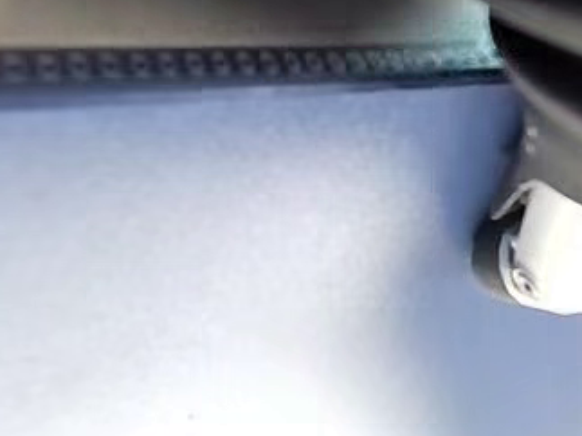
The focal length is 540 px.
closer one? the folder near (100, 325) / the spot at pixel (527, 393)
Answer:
folder near (100, 325)
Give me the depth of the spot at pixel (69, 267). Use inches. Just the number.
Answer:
3.1
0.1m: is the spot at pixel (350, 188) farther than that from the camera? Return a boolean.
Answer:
false
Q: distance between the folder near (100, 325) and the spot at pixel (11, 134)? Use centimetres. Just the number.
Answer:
3.4
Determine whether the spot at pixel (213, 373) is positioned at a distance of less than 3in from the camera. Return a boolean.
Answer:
false
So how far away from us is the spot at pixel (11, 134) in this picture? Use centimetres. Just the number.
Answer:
6.5
